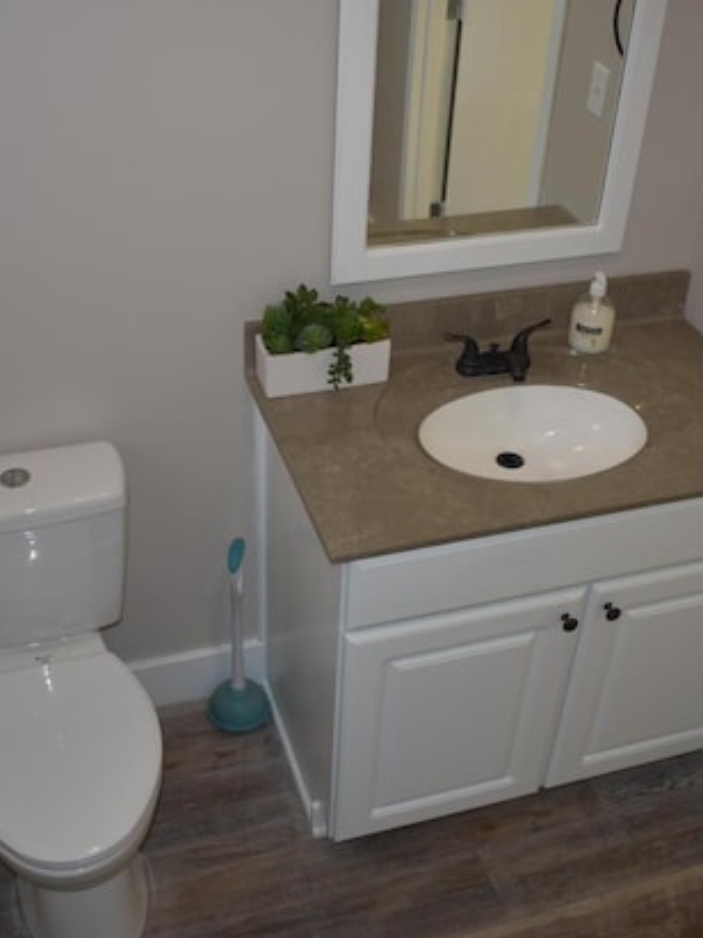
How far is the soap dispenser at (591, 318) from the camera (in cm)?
225.0
